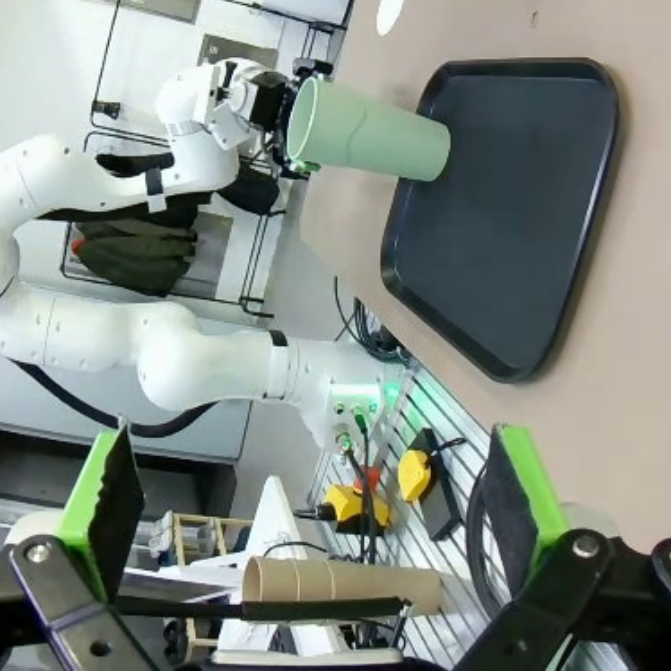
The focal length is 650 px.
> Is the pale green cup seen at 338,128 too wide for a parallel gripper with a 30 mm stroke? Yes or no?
yes
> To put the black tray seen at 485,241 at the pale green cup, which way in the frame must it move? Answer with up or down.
up
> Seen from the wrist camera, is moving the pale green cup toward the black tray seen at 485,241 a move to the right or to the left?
right
